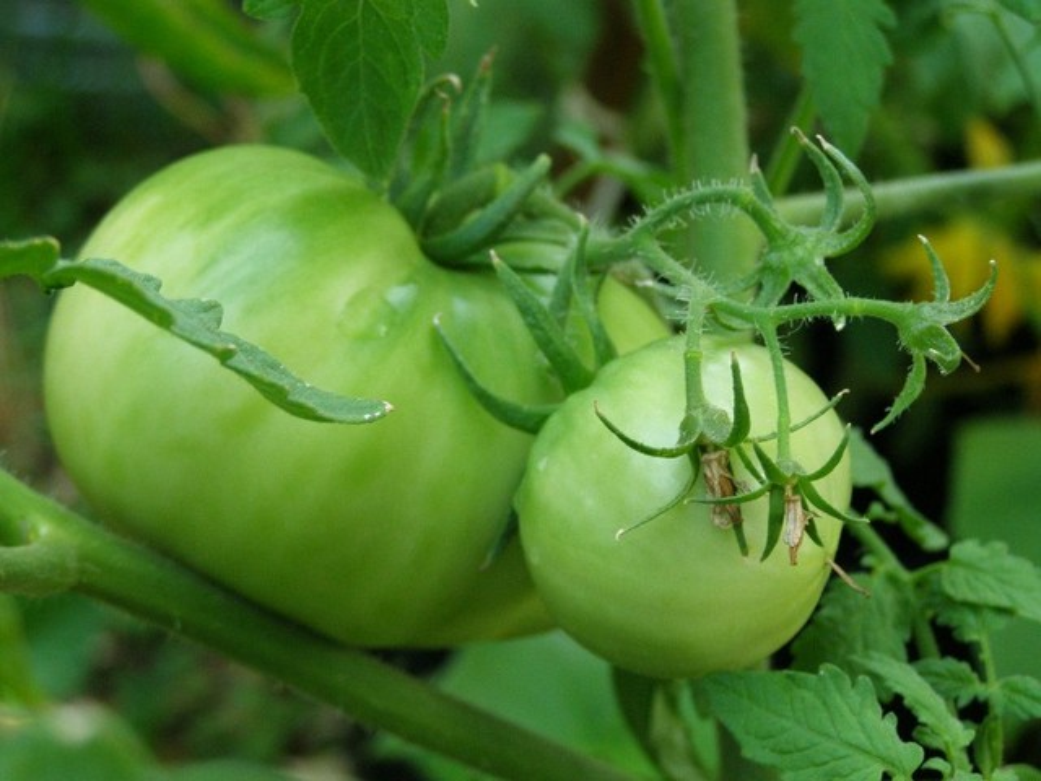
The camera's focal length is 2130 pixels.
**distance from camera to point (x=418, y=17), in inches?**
12

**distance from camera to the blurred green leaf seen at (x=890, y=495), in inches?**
13

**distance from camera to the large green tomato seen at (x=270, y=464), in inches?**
13

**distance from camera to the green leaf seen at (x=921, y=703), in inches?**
12

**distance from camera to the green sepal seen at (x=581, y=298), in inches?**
13

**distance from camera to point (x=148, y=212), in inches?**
14

